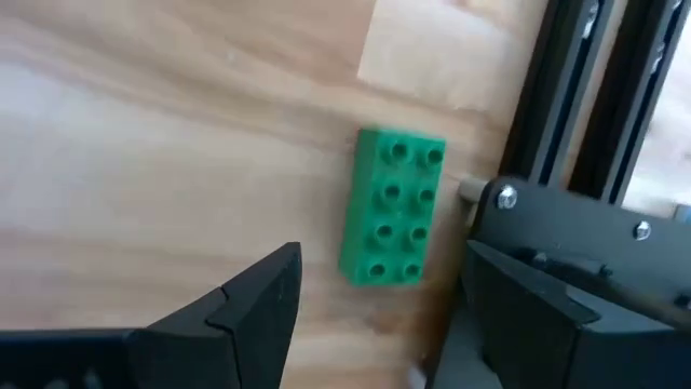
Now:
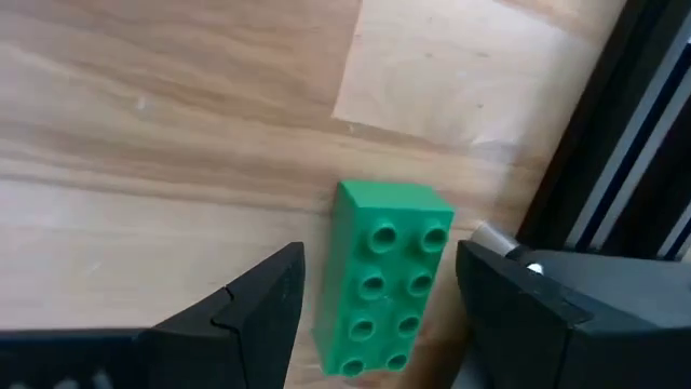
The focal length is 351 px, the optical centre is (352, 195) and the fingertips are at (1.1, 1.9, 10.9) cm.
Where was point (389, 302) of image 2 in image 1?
[401, 217]
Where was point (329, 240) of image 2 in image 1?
[352, 174]
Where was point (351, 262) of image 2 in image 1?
[377, 172]
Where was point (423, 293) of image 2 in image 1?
[429, 205]
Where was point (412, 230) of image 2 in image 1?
[419, 149]
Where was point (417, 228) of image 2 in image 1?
[421, 148]
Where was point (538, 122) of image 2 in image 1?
[497, 98]
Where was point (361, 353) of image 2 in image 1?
[383, 258]
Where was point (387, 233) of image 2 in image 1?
[401, 149]
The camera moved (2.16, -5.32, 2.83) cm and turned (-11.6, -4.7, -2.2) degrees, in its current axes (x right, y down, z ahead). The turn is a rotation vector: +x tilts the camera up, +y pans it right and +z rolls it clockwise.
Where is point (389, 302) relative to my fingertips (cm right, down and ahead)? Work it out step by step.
Match in image 1: (401, 217)
Lens distortion: small
Without the rotation = (401, 217) rotated by (11.6, 4.7, 2.2) degrees = (432, 148)
Disparity in y = 148 − 302 = -154 px
Pixels from centre = 148 − 195 = -47 px
Depth = (focal length × move down − pixels from centre × move ahead) ÷ disparity = (351 × (-5.32) − (-47) × 2.83) ÷ (-154) = (-1867.32 − (-133.01)) ÷ (-154) = -1734.31 ÷ (-154) = 11.3 cm
Right of the camera = (x − centre x) × depth ÷ focal length = (389 − 352) × 11.3 ÷ 351 = 1.2 cm
Down from the camera = (y − centre y) × depth ÷ focal length = (302 − 195) × 11.3 ÷ 351 = 3.4 cm
Offset = (right, down, depth) − fingertips = (1.2, 3.4, 11.3) − (1.1, 1.9, 10.9) = (0.1, 1.5, 0.4) cm
Would the fingertips close on that exact spot? maybe
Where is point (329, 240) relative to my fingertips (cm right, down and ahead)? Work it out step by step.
Match in image 1: (352, 174)
Lens distortion: small
Without the rotation = (352, 174) rotated by (11.6, 4.7, 2.2) degrees = (384, 101)
Disparity in y = 101 − 240 = -139 px
Pixels from centre = 101 − 195 = -94 px
Depth = (focal length × move down − pixels from centre × move ahead) ÷ disparity = (351 × (-5.32) − (-94) × 2.83) ÷ (-139) = (-1867.32 − (-266.02)) ÷ (-139) = -1601.3 ÷ (-139) = 11.5 cm
Right of the camera = (x − centre x) × depth ÷ focal length = (329 − 352) × 11.5 ÷ 351 = -0.8 cm
Down from the camera = (y − centre y) × depth ÷ focal length = (240 − 195) × 11.5 ÷ 351 = 1.5 cm
Offset = (right, down, depth) − fingertips = (-0.8, 1.5, 11.5) − (1.1, 1.9, 10.9) = (-1.9, -0.4, 0.6) cm
Would the fingertips close on that exact spot? maybe
